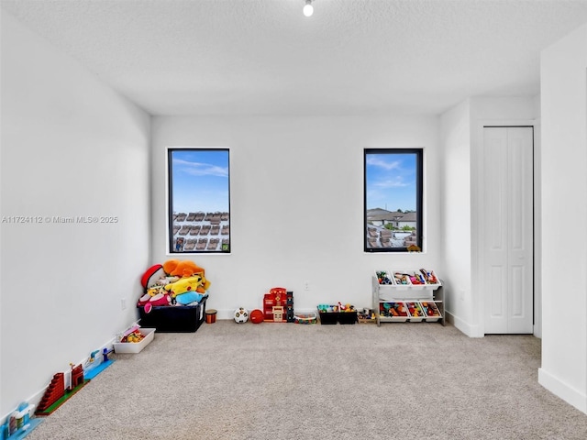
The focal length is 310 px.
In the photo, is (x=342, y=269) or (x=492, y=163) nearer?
(x=492, y=163)

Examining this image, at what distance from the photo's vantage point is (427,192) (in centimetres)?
402

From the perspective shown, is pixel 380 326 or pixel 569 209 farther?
pixel 380 326

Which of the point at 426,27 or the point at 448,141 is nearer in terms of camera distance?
the point at 426,27

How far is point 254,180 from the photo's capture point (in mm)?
3998

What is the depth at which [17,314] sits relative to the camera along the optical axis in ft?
6.56

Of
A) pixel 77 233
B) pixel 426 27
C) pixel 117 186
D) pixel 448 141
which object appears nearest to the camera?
pixel 426 27

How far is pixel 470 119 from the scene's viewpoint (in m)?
3.36

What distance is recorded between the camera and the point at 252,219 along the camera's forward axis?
158 inches

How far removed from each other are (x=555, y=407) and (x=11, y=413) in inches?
136

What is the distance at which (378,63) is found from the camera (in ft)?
8.66

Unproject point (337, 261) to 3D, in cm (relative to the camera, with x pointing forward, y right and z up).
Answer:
(402, 57, -54)

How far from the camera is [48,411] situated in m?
2.08

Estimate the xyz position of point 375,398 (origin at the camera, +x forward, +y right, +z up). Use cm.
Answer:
(220, 58, -125)

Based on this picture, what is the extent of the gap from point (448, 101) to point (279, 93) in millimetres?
1903

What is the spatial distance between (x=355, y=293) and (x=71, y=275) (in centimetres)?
301

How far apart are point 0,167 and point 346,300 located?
3505mm

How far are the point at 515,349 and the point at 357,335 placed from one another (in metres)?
1.49

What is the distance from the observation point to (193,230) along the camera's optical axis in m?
4.17

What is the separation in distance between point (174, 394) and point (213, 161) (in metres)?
2.79

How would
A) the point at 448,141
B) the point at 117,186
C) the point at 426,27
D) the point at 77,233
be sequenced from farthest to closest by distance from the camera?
the point at 448,141 → the point at 117,186 → the point at 77,233 → the point at 426,27

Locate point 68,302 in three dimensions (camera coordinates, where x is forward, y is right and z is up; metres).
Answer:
(2.45, -1.76, -0.64)

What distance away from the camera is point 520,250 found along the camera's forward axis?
3361mm
